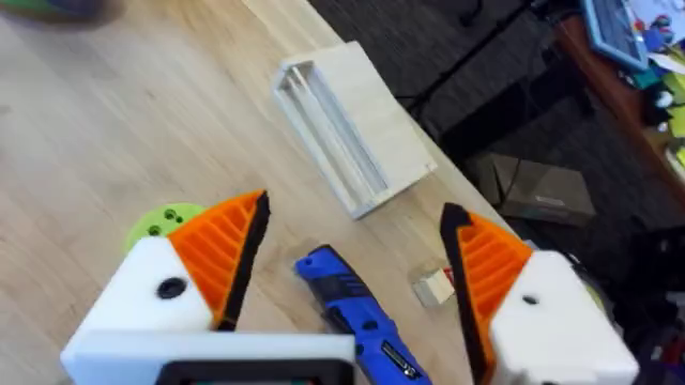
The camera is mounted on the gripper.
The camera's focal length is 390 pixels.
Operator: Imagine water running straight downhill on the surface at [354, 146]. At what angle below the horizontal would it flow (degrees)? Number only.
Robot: 77
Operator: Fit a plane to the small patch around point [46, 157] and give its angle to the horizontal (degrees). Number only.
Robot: 0
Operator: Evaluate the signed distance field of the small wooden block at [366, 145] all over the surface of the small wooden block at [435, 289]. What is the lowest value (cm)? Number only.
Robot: 9.6
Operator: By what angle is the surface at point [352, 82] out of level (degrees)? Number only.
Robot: 0
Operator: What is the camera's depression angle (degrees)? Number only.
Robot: 57
